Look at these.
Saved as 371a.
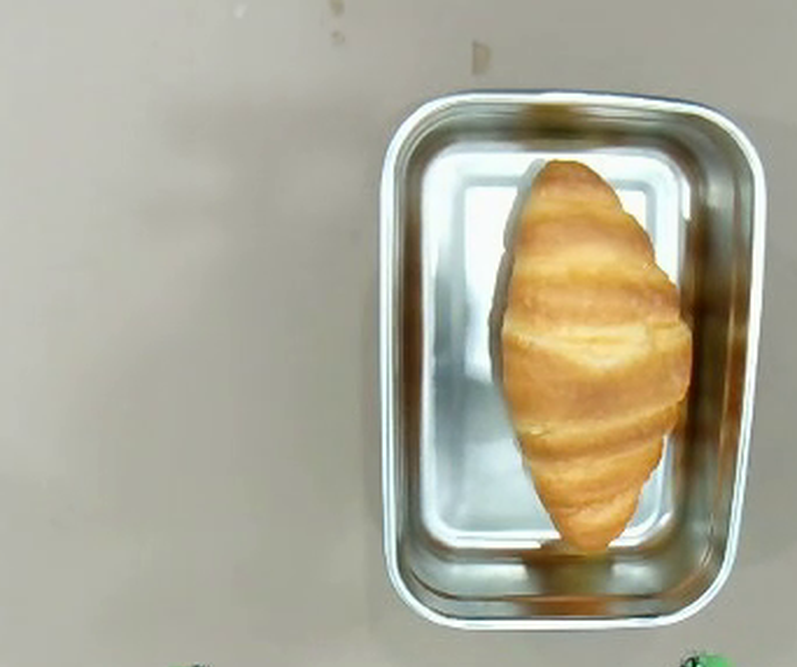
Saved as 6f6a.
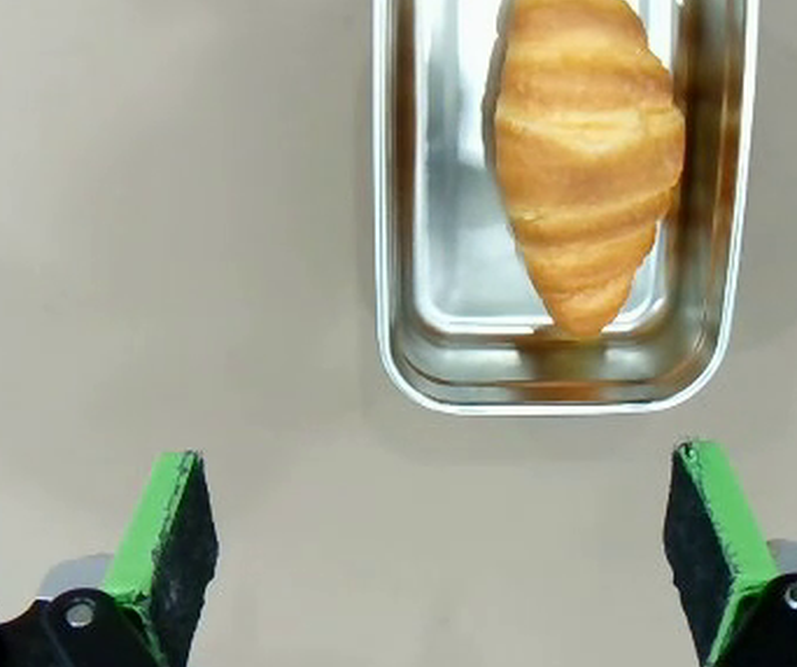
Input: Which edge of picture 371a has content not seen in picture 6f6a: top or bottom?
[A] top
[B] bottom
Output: [A]
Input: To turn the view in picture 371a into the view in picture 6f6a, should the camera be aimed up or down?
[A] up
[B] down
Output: [B]
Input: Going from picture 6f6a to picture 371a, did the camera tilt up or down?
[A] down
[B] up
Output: [B]
